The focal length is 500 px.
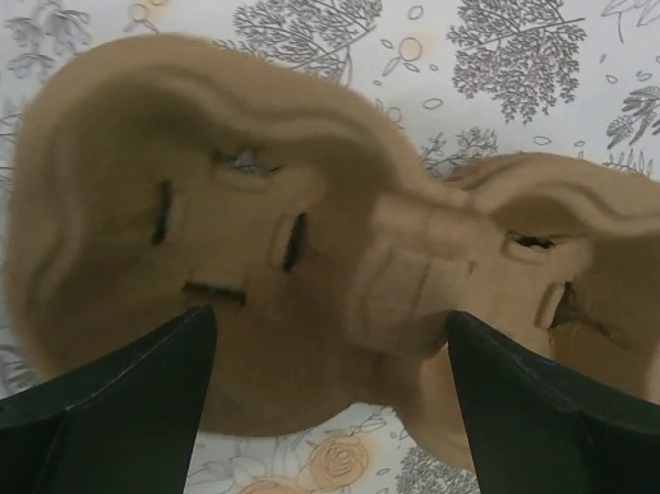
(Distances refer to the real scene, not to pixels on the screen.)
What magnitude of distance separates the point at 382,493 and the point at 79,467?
189mm

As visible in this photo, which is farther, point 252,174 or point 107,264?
point 252,174

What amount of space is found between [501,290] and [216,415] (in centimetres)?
11.6

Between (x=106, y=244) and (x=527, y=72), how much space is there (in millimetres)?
174

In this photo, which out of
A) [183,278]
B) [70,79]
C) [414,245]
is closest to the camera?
[70,79]

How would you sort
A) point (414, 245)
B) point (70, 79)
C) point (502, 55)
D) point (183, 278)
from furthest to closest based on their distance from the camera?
point (502, 55) → point (183, 278) → point (414, 245) → point (70, 79)

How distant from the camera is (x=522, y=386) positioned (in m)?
0.089

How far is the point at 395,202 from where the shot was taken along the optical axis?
0.140m

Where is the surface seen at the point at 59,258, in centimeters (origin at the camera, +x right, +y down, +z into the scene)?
(-6.6, 0.3, 12.3)

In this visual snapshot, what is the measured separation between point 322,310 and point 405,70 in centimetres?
10.3

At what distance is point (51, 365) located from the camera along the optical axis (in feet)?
0.417

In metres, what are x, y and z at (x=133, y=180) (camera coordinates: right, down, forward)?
(-0.056, -0.019, 0.144)

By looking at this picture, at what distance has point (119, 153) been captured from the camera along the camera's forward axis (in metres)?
0.133

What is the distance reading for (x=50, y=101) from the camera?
11.4cm

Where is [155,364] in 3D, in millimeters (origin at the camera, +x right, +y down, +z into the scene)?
(-36, 24, 102)

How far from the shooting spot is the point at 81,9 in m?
0.178

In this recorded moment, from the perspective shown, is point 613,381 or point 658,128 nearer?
point 613,381

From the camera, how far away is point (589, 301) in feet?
0.622

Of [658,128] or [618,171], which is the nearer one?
[618,171]

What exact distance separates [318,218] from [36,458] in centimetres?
11.7

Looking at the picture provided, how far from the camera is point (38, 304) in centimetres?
12.3

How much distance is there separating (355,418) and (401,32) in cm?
16.3

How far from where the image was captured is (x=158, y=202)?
0.160 metres
